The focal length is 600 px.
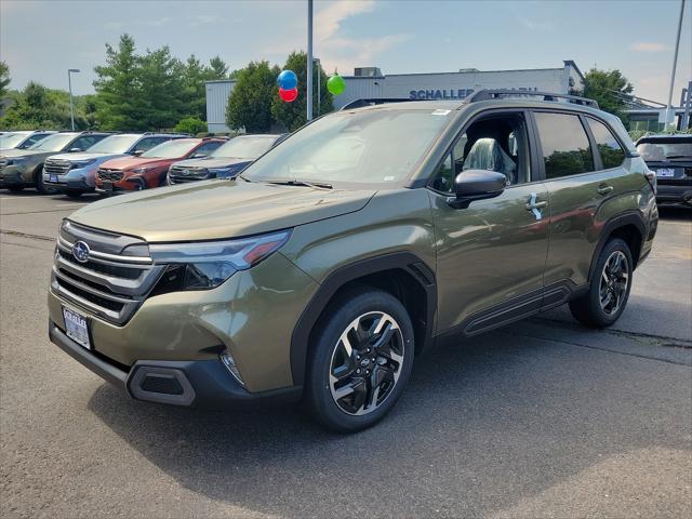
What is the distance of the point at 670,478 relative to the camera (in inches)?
115

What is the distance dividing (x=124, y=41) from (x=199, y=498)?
64.1 meters

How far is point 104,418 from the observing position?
11.1 feet

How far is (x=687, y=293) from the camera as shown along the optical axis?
6.65 meters

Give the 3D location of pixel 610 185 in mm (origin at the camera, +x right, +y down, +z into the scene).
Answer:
(2131, -597, 4871)

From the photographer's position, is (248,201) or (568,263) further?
(568,263)

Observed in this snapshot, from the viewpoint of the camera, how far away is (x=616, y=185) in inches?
195

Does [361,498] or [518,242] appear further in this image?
[518,242]

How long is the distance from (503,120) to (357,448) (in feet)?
8.17

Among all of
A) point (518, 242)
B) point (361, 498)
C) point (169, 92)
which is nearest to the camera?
point (361, 498)

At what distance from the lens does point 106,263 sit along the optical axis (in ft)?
9.35

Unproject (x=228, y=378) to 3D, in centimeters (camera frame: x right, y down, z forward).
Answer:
(-52, 53, 270)

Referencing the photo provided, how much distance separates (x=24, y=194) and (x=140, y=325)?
16.7m

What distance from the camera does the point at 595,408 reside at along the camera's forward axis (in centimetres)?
368

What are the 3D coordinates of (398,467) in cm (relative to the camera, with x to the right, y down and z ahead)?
(26, 102, 295)

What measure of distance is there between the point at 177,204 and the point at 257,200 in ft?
1.45

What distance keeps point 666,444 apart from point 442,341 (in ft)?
4.29

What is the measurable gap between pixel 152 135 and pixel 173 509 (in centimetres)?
1572

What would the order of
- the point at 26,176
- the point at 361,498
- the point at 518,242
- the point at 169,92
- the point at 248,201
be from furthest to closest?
the point at 169,92 > the point at 26,176 > the point at 518,242 > the point at 248,201 > the point at 361,498

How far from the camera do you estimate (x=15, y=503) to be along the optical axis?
8.57ft

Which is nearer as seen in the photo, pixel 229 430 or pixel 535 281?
pixel 229 430

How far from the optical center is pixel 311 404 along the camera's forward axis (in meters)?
3.02

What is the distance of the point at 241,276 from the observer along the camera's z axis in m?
2.66
